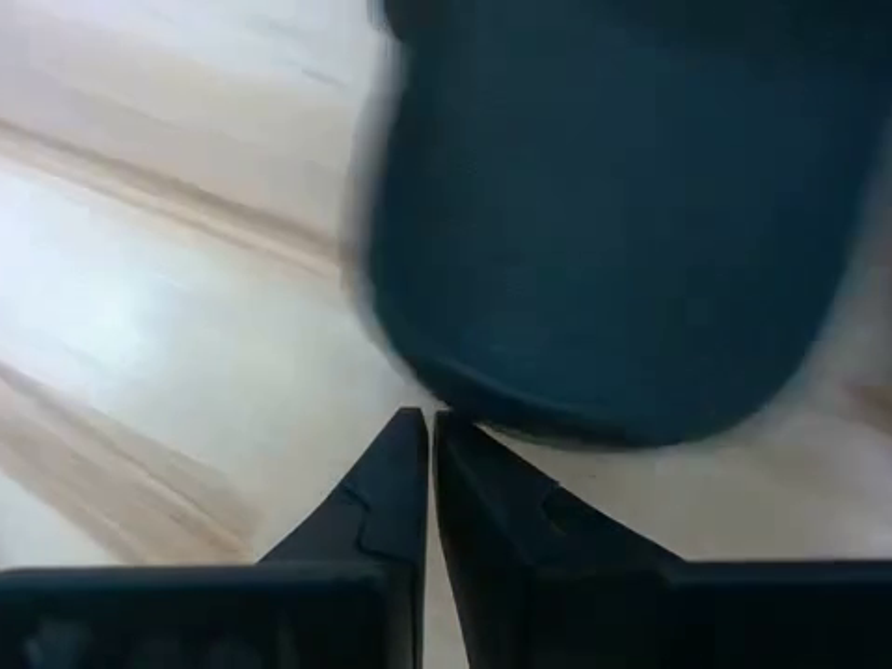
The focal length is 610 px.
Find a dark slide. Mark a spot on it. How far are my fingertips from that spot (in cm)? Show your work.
Where the fingertips would meet: at (443, 435), depth ≈ 10.9 cm
Dark slide: at (634, 153), depth ≈ 11.1 cm
Forward = object depth − fingertip depth = 11.1 − 10.9 = 0.2 cm
Right of the fingertips ≈ 3.5 cm
Down from the fingertips ≈ -5.1 cm
Total distance = √(forward² + right² + down²) = √(0.2² + 3.5² + (-5.1)²) = 6.2 cm
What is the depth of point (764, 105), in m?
0.11
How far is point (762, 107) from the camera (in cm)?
10.8
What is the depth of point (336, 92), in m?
0.14
